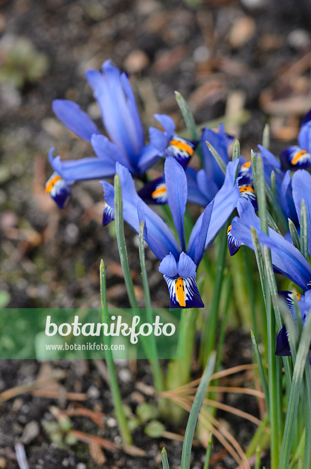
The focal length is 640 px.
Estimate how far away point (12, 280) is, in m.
0.347
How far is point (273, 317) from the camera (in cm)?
21.4
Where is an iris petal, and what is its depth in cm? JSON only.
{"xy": [74, 118], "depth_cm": 27.1}
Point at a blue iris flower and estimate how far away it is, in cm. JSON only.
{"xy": [161, 234], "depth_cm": 23.8}
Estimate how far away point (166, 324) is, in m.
0.294
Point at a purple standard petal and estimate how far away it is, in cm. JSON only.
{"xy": [117, 109], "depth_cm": 28.0}
